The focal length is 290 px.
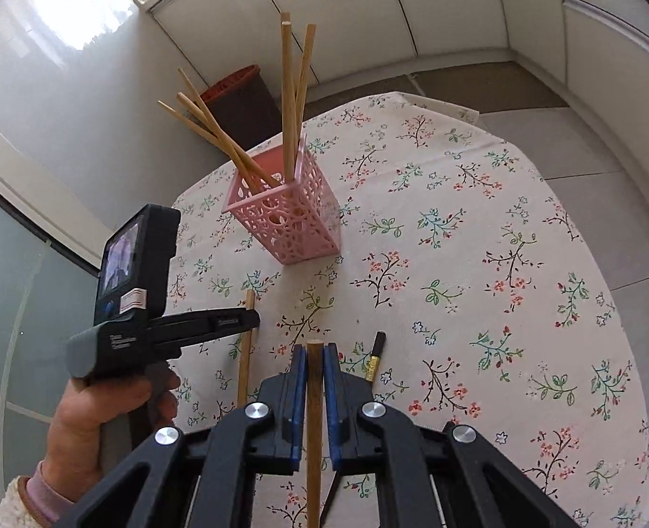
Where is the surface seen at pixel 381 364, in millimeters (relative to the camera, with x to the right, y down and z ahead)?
(46, 78, 217)

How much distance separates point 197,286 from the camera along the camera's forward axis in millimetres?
354

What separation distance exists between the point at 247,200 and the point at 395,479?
0.717 ft

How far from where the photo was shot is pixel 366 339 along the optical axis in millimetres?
233

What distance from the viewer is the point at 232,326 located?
0.626 ft

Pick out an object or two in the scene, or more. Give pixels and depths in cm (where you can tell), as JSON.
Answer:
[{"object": "dark bin", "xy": [245, 99], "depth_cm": 78.2}, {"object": "gold band", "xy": [375, 358]}]

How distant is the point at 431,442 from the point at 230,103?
37.22 inches

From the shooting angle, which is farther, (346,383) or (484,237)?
(484,237)

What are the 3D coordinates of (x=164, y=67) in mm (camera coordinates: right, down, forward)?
(-536, -691, 715)

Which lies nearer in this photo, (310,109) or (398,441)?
(398,441)

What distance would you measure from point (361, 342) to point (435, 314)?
0.217ft

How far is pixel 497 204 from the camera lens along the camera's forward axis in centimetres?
24.7

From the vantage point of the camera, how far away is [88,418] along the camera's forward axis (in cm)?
10.6

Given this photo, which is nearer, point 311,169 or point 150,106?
point 311,169

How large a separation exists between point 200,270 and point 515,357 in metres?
0.37

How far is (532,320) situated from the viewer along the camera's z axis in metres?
0.18

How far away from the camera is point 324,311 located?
263 mm

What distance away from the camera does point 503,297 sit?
203 millimetres
